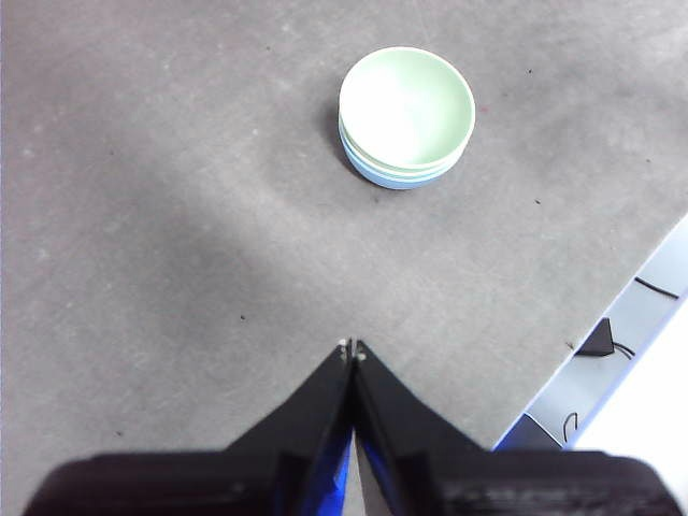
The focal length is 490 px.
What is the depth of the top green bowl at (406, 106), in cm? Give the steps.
Actual size ≈ 14.9 cm
Edge pixels: (340, 108), (474, 108)
Size in pixels = 474 − 340 = 134 px
Depth = focal length × actual size / size in pixels = 490 × 14.9 / 134 = 54.5 cm
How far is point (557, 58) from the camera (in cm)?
64.4
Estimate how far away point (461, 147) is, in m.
0.49
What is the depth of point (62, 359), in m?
0.46
